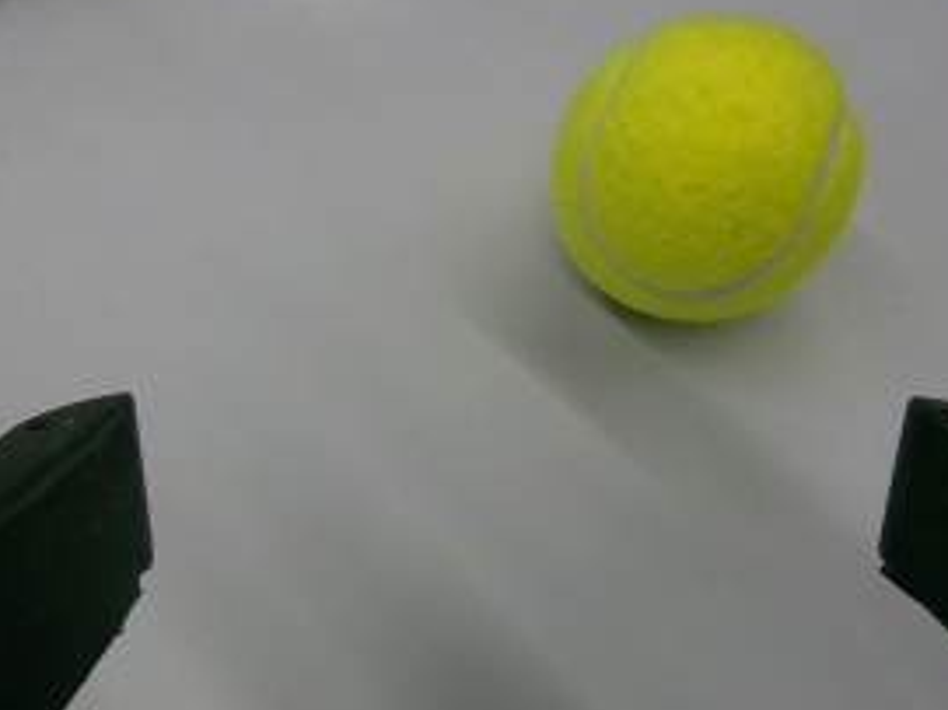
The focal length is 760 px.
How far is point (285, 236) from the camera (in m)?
0.21
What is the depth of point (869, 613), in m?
0.16
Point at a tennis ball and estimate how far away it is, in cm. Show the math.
Pixel: (704, 173)
Opposite edges: (554, 169), (862, 169)
Apparent size = 862 - 554 = 308 px
True size ≈ 6.2 cm
Distance = focal length · true size / apparent size = 760 · 6.2 / 308 = 15.3 cm
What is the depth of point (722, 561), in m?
0.16
